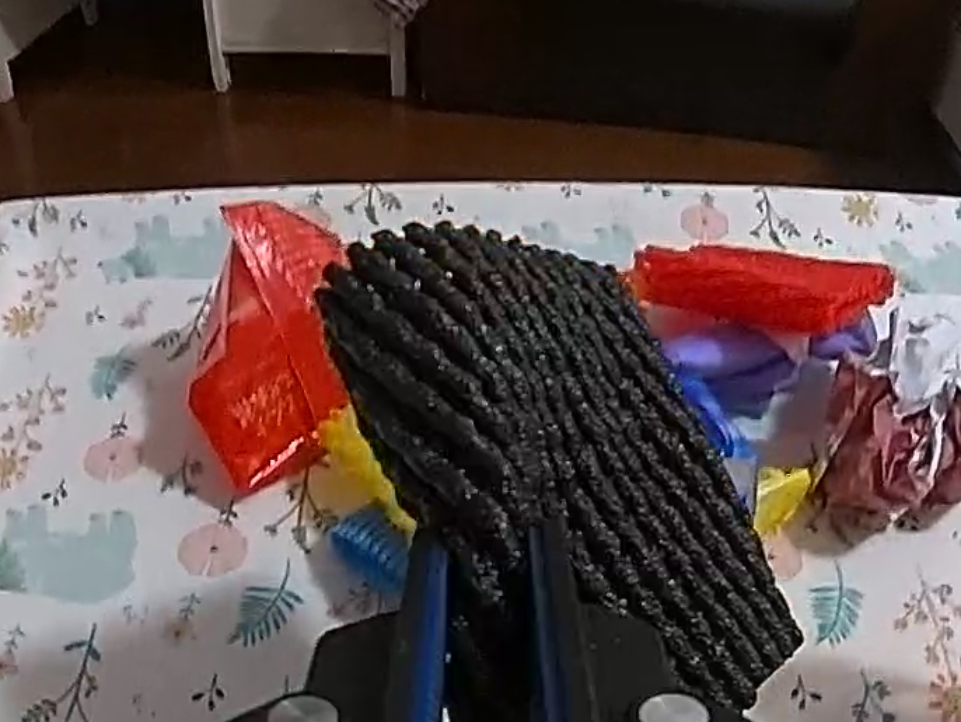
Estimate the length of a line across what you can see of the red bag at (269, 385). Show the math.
Real size ≈ 9.7 cm
Opposite edges: (248, 492), (303, 217)
Size in pixels = sqrt((303 - 248)^2 + (492 - 217)^2) = 280 px
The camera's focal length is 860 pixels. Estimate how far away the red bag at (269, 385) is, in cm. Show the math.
Distance from the camera = focal length * real size / size in pixels = 860 * 9.7 / 280 = 29.8 cm
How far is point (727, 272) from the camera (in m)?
0.307
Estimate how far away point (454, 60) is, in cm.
141.0
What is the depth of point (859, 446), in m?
0.265
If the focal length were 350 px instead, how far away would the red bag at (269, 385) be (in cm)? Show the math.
Distance from the camera = focal length * real size / size in pixels = 350 * 9.7 / 280 = 12.1 cm
